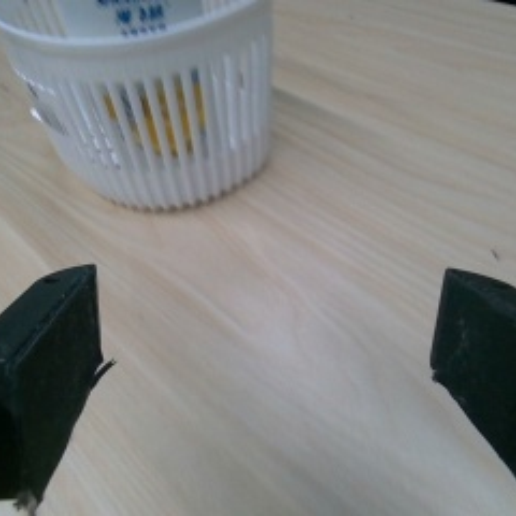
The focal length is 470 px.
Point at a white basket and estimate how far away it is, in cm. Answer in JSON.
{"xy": [153, 151], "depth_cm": 22.9}
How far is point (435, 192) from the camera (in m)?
0.25
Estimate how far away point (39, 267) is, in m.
0.25
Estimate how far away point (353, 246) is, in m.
0.24
